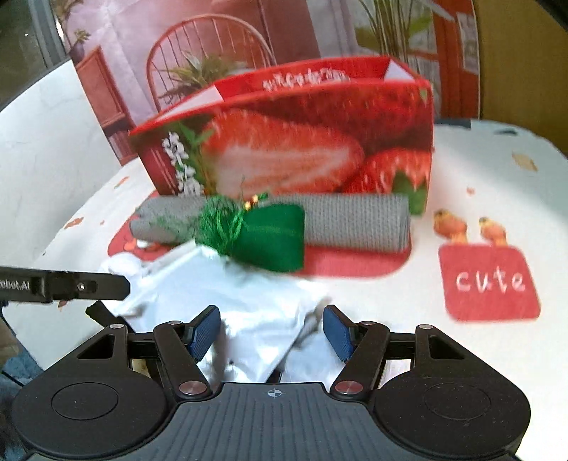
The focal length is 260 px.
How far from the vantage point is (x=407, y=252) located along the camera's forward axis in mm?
205

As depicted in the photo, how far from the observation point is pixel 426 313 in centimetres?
16.2

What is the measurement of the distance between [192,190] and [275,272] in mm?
155

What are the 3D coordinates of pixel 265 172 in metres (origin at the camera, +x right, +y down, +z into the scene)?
(-0.006, -0.072, 0.244)

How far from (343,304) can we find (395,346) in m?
0.107

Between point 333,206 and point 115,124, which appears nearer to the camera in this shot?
point 333,206

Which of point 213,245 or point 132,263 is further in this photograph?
point 132,263

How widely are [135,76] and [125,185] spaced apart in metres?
0.452

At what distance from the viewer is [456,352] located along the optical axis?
0.211 feet

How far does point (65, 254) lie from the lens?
36.5 cm

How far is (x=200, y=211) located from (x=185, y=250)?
0.067 metres

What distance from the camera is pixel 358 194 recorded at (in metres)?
0.232

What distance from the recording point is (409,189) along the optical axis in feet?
0.692

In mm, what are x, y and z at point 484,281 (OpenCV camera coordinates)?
(171, 27, 160)

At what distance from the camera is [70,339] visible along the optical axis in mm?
223

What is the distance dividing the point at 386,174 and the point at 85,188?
1.301 m

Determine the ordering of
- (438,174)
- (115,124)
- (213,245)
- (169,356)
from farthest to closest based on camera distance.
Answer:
(115,124) → (438,174) → (213,245) → (169,356)

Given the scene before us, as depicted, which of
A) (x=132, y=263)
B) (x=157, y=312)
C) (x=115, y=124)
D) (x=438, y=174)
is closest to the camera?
(x=157, y=312)

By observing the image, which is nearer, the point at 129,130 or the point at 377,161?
the point at 377,161

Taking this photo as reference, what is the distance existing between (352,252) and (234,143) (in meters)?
0.145

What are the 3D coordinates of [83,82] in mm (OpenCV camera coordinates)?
(-711, -626, 658)

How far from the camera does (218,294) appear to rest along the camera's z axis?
0.166m

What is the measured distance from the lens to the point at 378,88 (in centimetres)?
15.7
